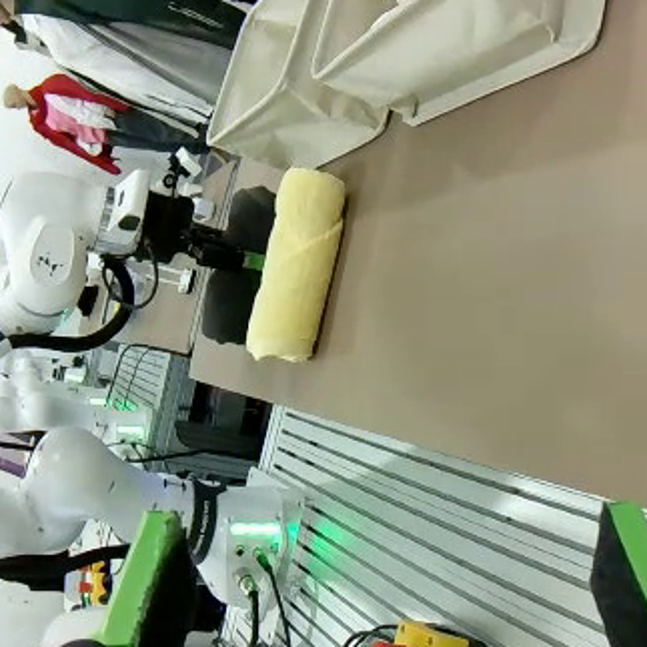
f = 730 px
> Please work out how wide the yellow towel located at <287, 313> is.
about 3.0 in
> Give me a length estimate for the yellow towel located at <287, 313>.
about 8.5 in
